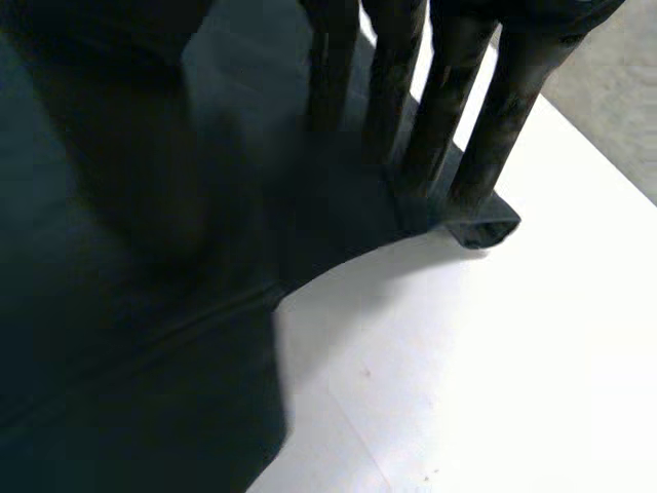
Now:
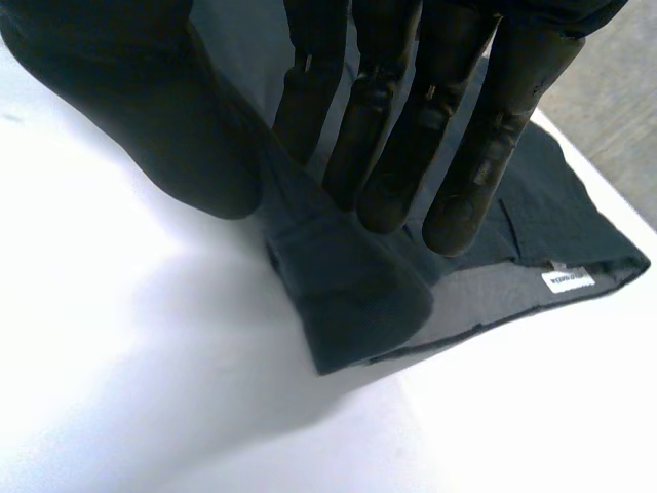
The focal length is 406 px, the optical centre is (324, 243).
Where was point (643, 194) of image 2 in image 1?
[571, 99]
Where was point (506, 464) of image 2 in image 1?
[421, 403]
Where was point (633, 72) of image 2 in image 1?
out of view
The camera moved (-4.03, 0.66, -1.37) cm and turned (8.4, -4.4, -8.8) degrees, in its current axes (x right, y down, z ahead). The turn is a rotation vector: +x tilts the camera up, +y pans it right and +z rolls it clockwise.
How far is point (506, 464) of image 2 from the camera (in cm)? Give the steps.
In image 1: (421, 403)
Lens distortion: small
Corrected for the turn = (421, 403) rotated by (-8.4, 4.4, 8.8) degrees = (430, 498)
Parallax in x = 430 - 506 = -76 px
Pixels from centre = 430 - 324 = 106 px
Depth = (focal length * move right - pixels from centre * move ahead) / parallax = (406 * (-4.03) - 106 * (-1.37)) / (-76) = (-1636.18 - (-145.22)) / (-76) = -1490.96 / (-76) = 19.6 cm
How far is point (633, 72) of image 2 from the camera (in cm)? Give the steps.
In image 1: out of view, so can't triangulate
Depth: about 54.3 cm
